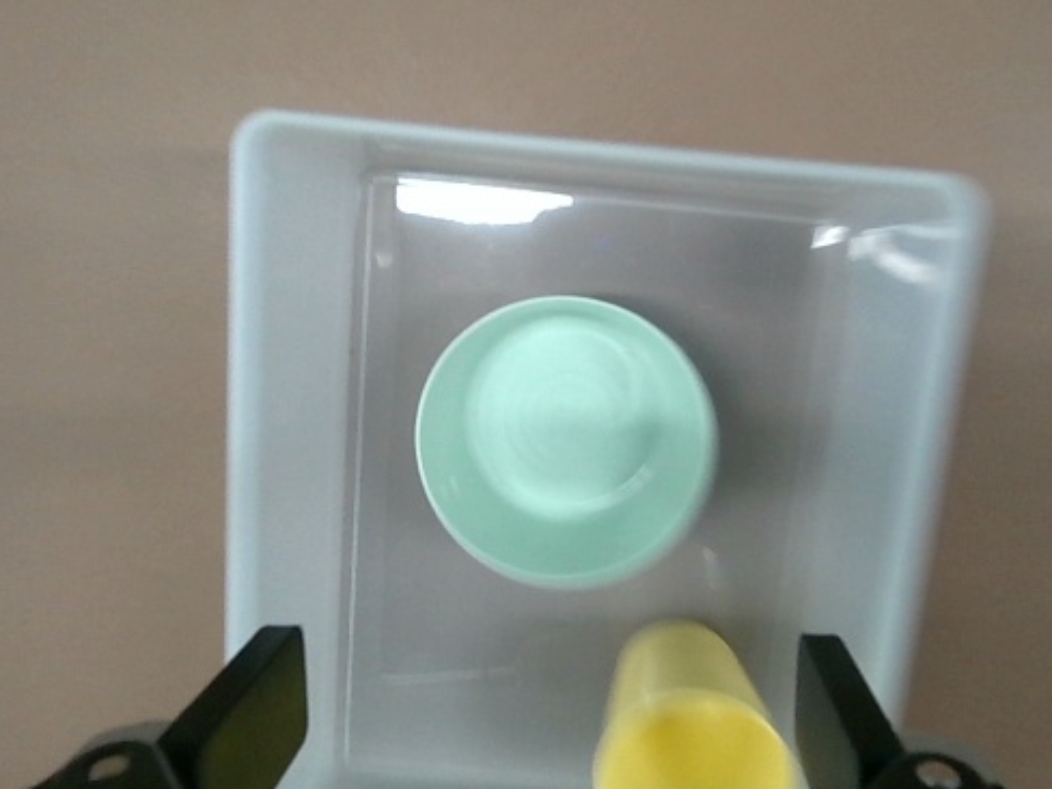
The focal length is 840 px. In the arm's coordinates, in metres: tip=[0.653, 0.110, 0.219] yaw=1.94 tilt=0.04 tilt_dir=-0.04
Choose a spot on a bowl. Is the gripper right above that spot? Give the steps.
Bowl: at (565, 438)
Going straight down, the gripper lands at: (592, 438)
Offset right in the picture ≈ -0.012 m
Offset up in the picture ≈ 0.000 m
Picture right, in the arm's axes = (cos(yaw), sin(yaw)) = (cos(1.94), sin(1.94)) = (-0.361, 0.933)
Picture up, in the arm's axes = (-sin(yaw), cos(yaw)) = (-0.933, -0.361)
Move = offset right * picture right + offset up * picture up = -0.012 * (-0.361, 0.933) + 0.000 * (-0.933, -0.361) = (0.004, -0.011) m
Goal = tip + move = (0.653, 0.110) + (0.004, -0.011) = (0.657, 0.099) m
Distance to move = sqrt(0.004^2 + (-0.011)^2) = 0.012 m
Lined up (within 0.02 m)? 0.012 < 0.02, so yes
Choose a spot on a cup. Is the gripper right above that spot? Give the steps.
Cup: at (688, 762)
Going straight down, the gripper lands at: (592, 438)
Offset right in the picture ≈ 0.040 m
Offset up in the picture ≈ -0.129 m
Picture right, in the arm's axes = (cos(yaw), sin(yaw)) = (cos(1.94), sin(1.94)) = (-0.361, 0.933)
Picture up, in the arm's axes = (-sin(yaw), cos(yaw)) = (-0.933, -0.361)
Move = offset right * picture right + offset up * picture up = 0.040 * (-0.361, 0.933) + (-0.129) * (-0.933, -0.361) = (0.106, 0.084) m
Goal = tip + move = (0.653, 0.110) + (0.106, 0.084) = (0.759, 0.194) m
Distance to move = sqrt(0.106^2 + 0.084^2) = 0.135 m
Lined up (within 0.02 m)? 0.135 >= 0.02, so no
